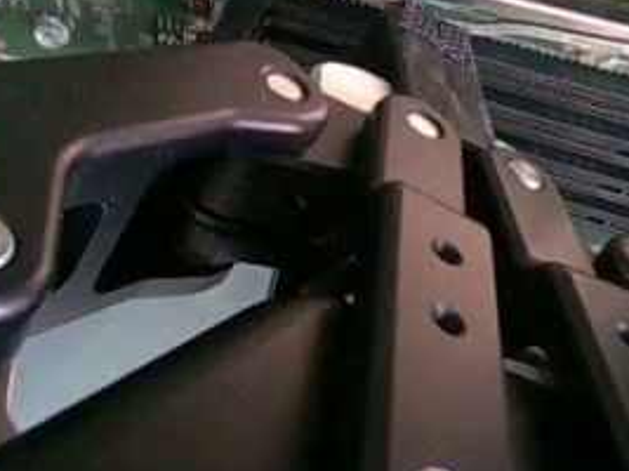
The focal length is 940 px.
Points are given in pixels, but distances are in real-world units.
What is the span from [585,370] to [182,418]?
40 mm

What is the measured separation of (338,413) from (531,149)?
0.104 metres

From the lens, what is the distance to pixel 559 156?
17.0cm

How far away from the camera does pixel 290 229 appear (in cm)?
11.6

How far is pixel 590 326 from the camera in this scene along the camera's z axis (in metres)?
0.094

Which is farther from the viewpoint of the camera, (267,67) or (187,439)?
(267,67)

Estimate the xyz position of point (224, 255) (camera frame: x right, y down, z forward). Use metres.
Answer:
(-0.011, 0.002, 0.116)

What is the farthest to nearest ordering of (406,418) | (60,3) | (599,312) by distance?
(60,3) → (599,312) → (406,418)

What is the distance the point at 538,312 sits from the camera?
10.3 cm

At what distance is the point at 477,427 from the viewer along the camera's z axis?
74 millimetres

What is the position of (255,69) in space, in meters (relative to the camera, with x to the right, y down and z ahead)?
(-0.007, -0.020, 0.113)

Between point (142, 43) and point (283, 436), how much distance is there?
0.128 metres

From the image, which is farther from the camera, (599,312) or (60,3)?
(60,3)

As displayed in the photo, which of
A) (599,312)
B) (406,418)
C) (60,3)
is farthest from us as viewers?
(60,3)

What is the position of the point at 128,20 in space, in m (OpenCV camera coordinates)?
(-0.037, -0.043, 0.183)

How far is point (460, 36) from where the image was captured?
0.149m

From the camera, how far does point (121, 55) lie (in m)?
0.103

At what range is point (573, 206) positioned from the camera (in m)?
0.182

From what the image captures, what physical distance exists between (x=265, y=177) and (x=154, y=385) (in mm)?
41

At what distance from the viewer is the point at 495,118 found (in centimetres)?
16.8

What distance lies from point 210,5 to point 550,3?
65 millimetres

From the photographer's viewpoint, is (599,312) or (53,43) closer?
(599,312)

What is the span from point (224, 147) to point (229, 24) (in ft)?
0.186
